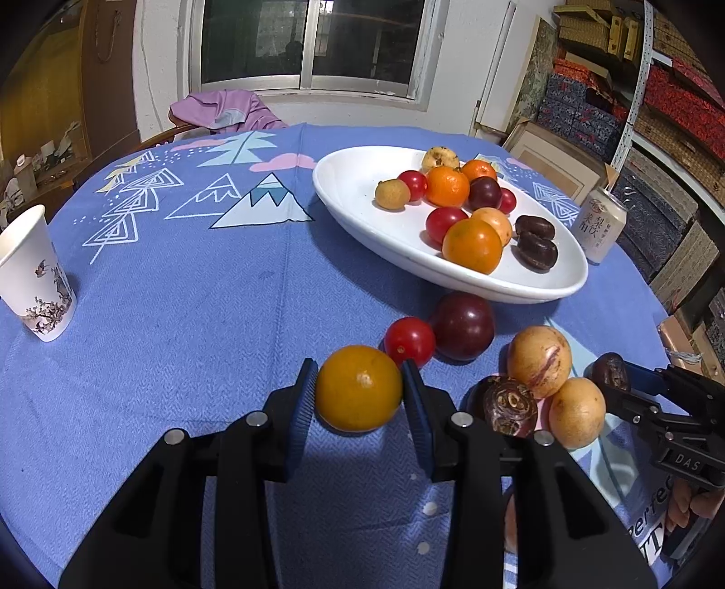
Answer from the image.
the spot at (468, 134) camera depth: 48.9 inches
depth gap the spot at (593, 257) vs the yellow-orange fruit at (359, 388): 6.2 inches
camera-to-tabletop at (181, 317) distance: 5.8 inches
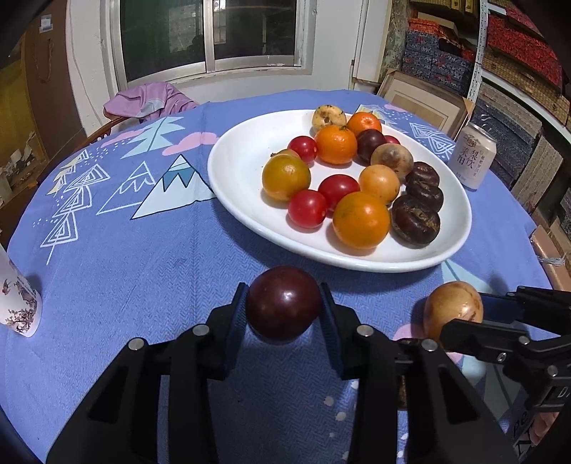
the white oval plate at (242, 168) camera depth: 7.8 inches
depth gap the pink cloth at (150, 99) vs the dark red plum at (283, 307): 22.1 inches
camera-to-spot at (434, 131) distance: 13.6 inches
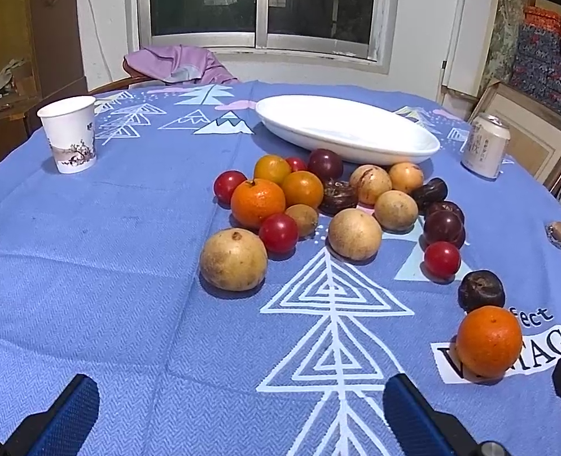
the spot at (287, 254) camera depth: 10.8 inches
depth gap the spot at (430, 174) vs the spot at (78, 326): 9.8 inches
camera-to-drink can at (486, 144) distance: 17.3 inches
